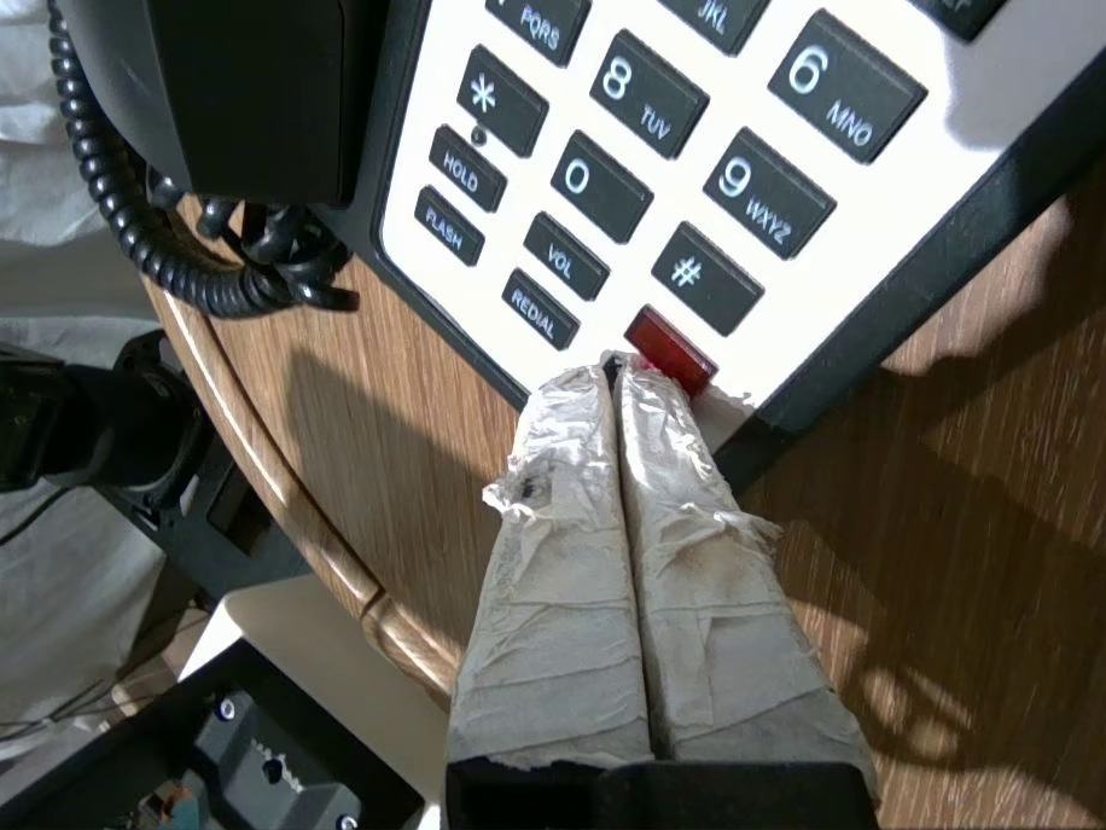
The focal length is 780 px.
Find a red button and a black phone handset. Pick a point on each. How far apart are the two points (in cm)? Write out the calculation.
Red button: pixel (655, 340), depth ≈ 11.5 cm
Black phone handset: pixel (290, 251), depth ≈ 16.4 cm
Offset across the image ≈ 7.4 cm
Depth offset = 16.4 - 11.5 = 4.9 cm
Total distance = √(offset across the image² + depth offset²) = √(7.4² + 4.9²) = 8.9 cm
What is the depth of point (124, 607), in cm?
118.5
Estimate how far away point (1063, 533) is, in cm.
12.7
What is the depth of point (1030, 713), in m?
0.144
